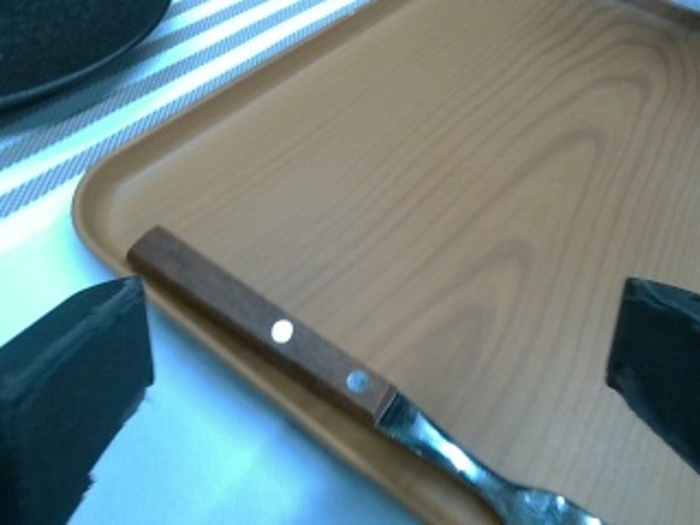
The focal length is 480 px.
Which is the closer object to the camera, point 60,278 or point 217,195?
point 60,278

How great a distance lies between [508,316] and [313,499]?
9.2 centimetres

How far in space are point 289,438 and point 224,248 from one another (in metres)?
0.072

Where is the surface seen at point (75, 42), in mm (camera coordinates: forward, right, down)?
(217, -129, -103)

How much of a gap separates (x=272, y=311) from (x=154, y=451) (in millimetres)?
52

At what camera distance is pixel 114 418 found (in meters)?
0.073

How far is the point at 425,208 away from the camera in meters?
0.198

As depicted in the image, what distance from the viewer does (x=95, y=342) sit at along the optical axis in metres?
0.067

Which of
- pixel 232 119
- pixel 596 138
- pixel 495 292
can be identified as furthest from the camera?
pixel 596 138

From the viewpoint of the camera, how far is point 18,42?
0.218 metres

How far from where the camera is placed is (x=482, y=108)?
9.66 inches

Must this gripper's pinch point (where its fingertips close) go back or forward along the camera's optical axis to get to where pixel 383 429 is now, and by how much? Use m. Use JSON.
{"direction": "forward", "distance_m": 0.023}

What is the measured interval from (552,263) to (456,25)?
0.586ft

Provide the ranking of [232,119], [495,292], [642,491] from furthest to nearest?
1. [232,119]
2. [495,292]
3. [642,491]

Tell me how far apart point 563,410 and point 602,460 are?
1.7 centimetres

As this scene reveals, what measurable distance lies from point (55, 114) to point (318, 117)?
116mm

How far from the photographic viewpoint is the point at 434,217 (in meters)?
0.196

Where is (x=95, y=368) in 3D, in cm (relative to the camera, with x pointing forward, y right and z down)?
(6.7, -3.7, 1.5)

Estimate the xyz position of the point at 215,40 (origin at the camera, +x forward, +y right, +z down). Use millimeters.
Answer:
(256, -73, -121)

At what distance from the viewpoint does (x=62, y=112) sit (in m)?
0.206

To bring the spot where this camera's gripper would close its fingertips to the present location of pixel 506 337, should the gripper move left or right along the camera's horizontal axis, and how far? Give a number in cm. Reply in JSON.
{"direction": "right", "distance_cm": 4.8}

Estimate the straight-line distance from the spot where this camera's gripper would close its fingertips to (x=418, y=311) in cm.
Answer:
5.8

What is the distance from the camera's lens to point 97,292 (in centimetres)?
7.7

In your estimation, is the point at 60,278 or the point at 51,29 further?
the point at 51,29

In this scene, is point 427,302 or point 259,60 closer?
point 427,302

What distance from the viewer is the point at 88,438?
0.067m

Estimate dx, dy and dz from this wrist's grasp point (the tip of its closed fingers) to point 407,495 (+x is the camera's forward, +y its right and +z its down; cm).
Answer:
(1.1, 0.9, 5.4)
